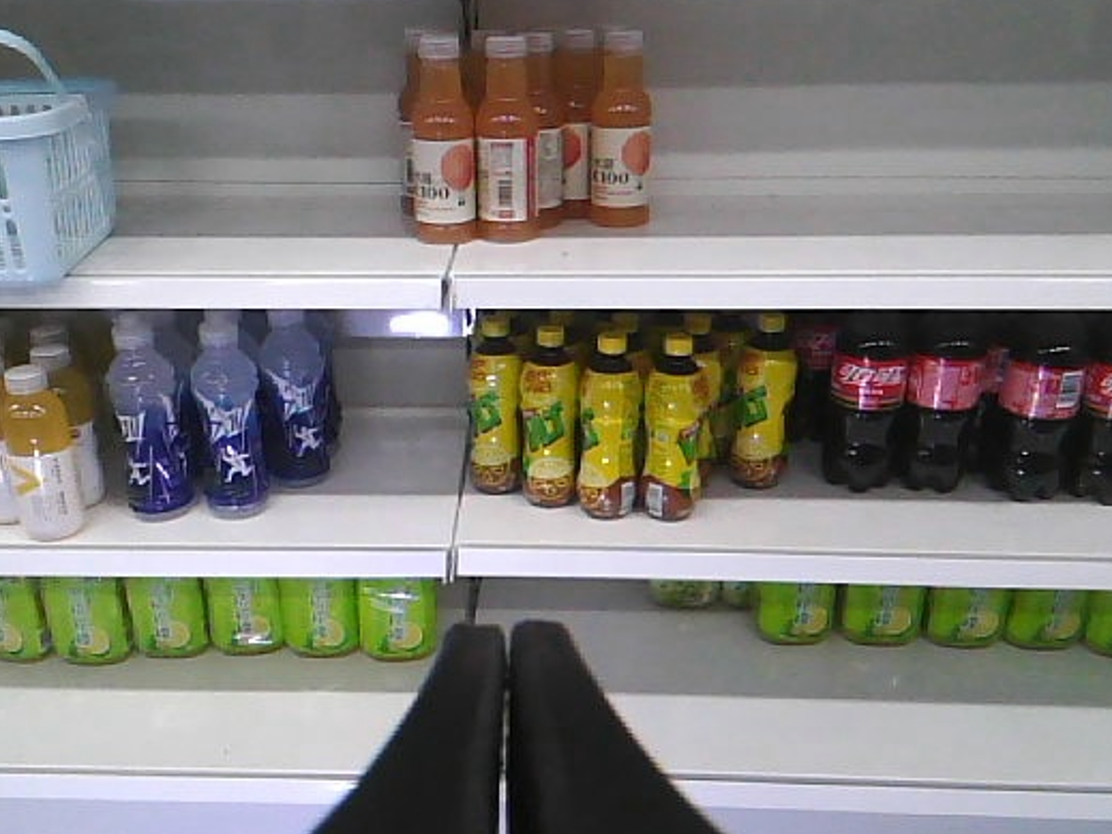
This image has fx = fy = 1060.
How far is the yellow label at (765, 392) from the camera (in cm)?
124.2
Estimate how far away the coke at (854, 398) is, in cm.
110.5
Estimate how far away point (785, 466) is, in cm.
125.2
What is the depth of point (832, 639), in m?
1.365
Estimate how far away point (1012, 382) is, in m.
1.144
